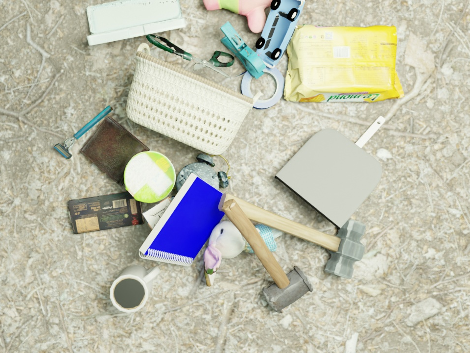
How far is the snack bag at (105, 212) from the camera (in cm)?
94.8
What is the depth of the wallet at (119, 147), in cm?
93.9
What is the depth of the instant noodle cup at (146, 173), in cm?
90.3
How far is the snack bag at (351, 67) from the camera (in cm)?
92.3
